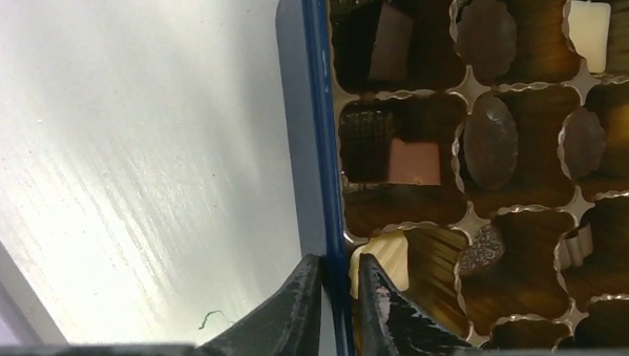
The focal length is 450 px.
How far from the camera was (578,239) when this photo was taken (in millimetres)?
187

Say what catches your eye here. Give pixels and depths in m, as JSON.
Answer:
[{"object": "chocolate", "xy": [489, 141], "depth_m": 0.171}, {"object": "box", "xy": [312, 108], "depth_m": 0.126}]

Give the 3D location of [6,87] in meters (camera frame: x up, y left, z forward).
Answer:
(0.029, 0.099, 0.155)

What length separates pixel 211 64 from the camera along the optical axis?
6.60 inches

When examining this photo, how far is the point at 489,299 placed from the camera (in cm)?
16.9

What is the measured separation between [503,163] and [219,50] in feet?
0.38

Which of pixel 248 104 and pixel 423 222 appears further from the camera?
pixel 248 104

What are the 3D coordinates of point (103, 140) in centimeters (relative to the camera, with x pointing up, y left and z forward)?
(1.3, 7.3, 16.3)

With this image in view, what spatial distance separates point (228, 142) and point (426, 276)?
0.09 m

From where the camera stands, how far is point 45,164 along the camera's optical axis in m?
0.16

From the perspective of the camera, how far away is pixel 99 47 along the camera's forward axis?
0.16 metres

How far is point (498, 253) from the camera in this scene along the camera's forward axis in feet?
0.60

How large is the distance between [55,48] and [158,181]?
0.175 ft

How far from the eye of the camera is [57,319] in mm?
167

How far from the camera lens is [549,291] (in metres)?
0.17

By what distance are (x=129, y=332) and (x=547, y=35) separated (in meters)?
0.19

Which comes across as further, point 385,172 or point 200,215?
point 200,215
